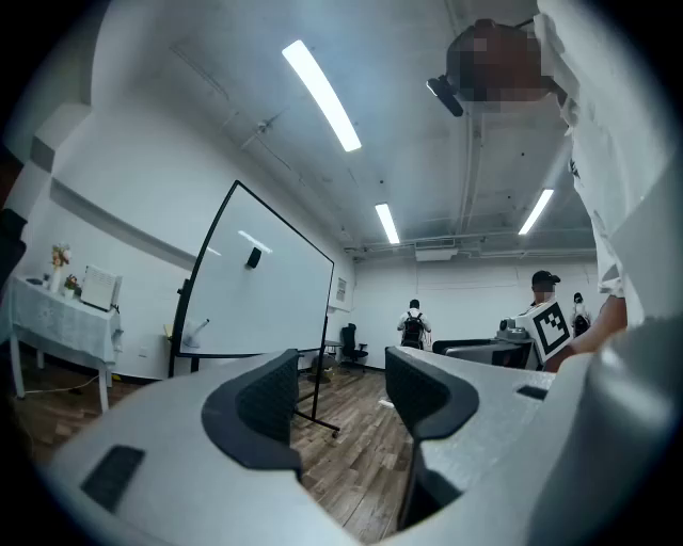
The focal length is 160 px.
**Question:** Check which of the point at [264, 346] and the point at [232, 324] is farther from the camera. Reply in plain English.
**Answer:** Ranking the point at [264, 346] and the point at [232, 324] by depth, the farther comes out as the point at [264, 346].

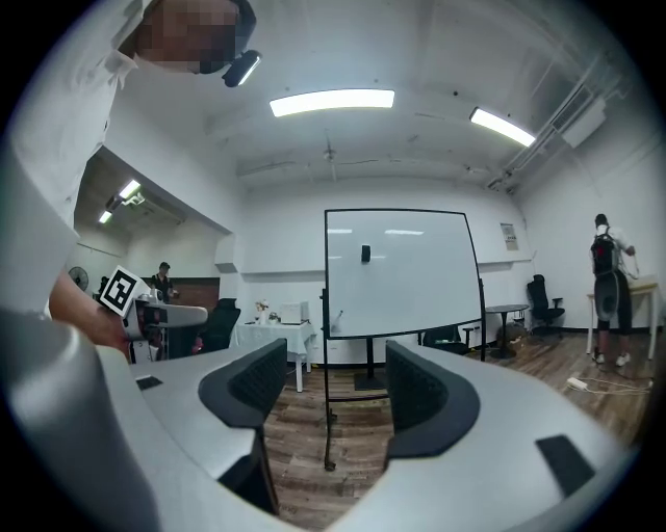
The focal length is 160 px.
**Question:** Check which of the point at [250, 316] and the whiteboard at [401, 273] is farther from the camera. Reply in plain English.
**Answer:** Ranking the point at [250, 316] and the whiteboard at [401, 273] by depth, the farther comes out as the point at [250, 316].

